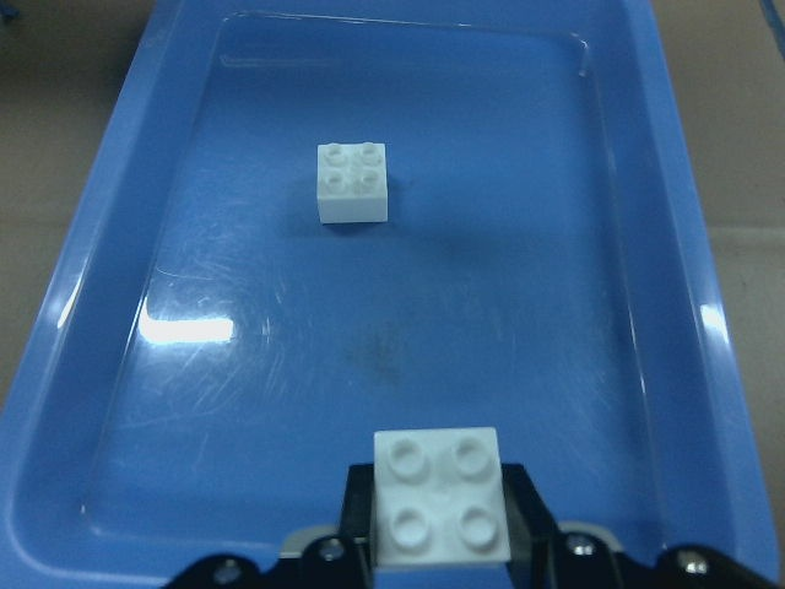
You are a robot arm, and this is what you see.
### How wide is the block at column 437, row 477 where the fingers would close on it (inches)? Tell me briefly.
1.2 inches, roughly.

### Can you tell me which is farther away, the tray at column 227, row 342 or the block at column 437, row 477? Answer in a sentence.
The tray sits farther back.

